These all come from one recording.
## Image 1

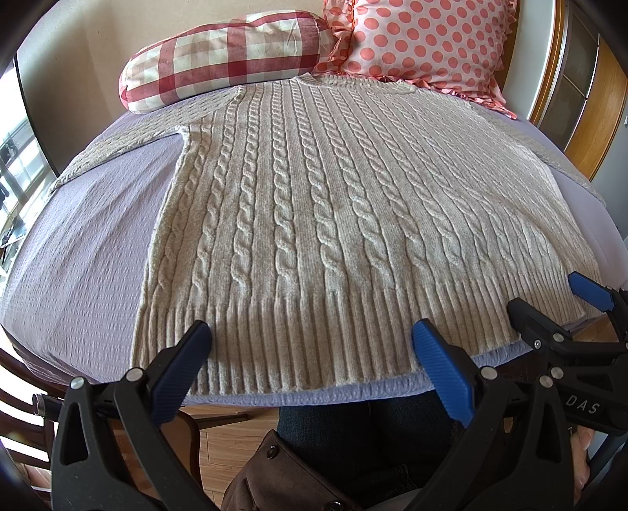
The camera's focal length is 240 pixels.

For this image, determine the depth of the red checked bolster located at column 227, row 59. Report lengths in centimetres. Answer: 28.8 cm
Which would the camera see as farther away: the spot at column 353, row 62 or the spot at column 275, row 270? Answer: the spot at column 353, row 62
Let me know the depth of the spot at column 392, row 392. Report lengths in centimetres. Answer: 10.1 cm
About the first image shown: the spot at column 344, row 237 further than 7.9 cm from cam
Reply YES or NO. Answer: YES
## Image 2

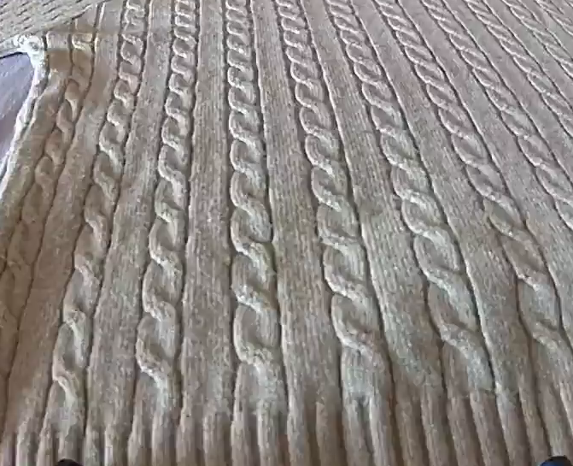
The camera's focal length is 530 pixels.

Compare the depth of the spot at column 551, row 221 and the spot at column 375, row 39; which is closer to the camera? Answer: the spot at column 551, row 221
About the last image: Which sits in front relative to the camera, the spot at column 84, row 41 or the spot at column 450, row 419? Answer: the spot at column 450, row 419
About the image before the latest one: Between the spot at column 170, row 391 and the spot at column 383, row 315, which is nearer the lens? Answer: the spot at column 170, row 391
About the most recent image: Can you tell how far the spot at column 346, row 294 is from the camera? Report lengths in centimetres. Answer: 13.4 cm
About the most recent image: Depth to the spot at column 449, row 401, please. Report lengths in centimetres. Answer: 11.2 cm
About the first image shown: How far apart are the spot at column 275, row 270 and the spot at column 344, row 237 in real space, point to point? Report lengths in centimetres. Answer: 4.4 cm
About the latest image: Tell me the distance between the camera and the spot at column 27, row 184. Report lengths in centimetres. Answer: 16.8 cm
